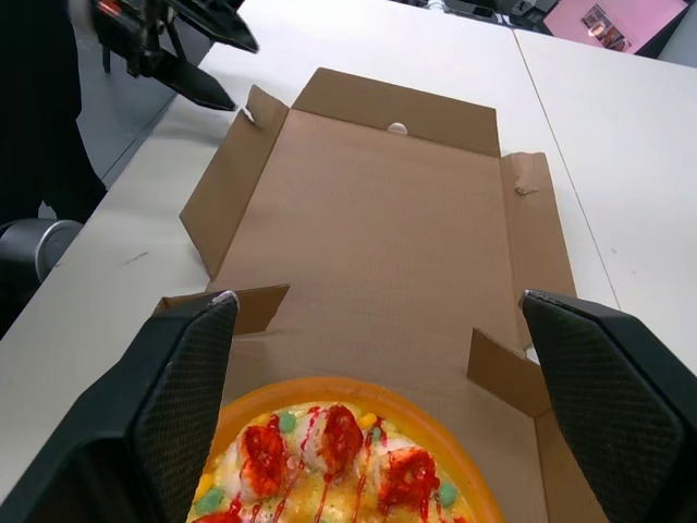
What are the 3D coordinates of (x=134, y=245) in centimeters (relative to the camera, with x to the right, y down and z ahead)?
(-14.6, -1.2, 28.6)

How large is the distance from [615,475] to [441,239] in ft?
0.899

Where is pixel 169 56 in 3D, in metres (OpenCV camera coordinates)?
(-0.151, -0.174, 0.354)

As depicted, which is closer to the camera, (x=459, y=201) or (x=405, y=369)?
(x=405, y=369)

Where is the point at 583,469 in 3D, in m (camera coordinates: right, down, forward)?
(0.043, 0.038, 0.078)

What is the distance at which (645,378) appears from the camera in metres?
0.063

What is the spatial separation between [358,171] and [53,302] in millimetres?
242

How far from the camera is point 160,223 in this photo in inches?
11.83

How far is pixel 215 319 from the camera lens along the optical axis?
86 mm

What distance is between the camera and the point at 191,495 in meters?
0.073

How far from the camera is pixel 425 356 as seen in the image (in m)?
0.270

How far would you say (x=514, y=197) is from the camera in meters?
0.375

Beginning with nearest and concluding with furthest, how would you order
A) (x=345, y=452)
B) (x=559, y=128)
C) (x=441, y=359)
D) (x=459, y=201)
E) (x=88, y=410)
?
(x=88, y=410) → (x=345, y=452) → (x=441, y=359) → (x=459, y=201) → (x=559, y=128)

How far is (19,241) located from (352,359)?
0.342 meters

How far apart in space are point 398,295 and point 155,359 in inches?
9.38

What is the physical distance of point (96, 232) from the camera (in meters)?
0.289

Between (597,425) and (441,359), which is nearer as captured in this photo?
(597,425)

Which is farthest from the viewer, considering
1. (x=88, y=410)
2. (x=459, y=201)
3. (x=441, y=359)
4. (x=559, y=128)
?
(x=559, y=128)

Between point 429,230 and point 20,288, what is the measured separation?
37.0cm

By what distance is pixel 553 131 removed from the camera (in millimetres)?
466

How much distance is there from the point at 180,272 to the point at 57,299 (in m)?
0.072

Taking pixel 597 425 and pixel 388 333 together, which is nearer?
pixel 597 425

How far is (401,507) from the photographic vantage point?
0.654ft
